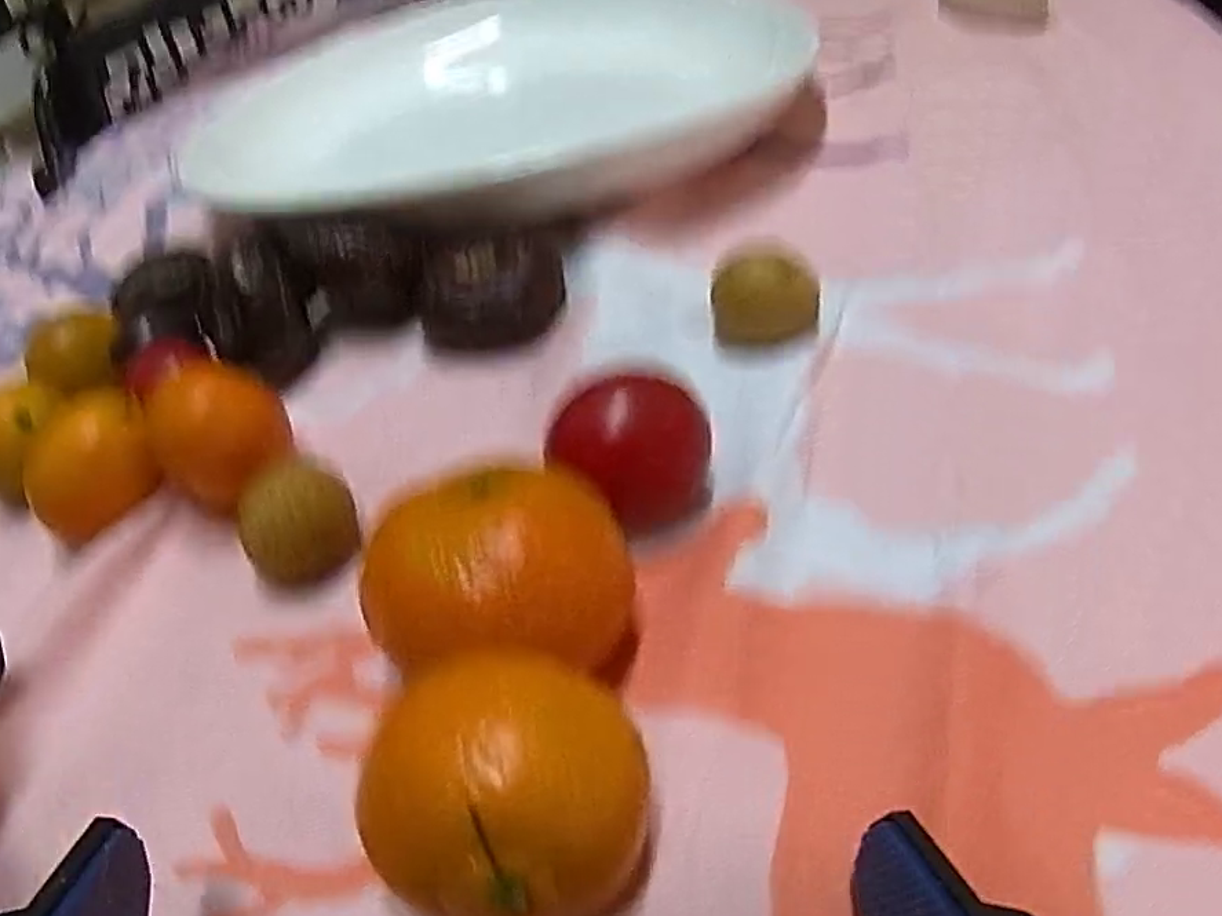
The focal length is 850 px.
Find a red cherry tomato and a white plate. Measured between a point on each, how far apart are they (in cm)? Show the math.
Red cherry tomato: pixel (630, 431), depth ≈ 15.5 cm
White plate: pixel (515, 102), depth ≈ 32.9 cm
Offset in the image plane ≈ 18.3 cm
Depth offset = 32.9 - 15.5 = 17.4 cm
Straight-line distance = √(offset in the image plane² + depth offset²) = √(18.3² + 17.4²) = 25.3 cm
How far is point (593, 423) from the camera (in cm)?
15.8
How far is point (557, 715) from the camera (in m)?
0.11
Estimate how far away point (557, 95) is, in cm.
32.6
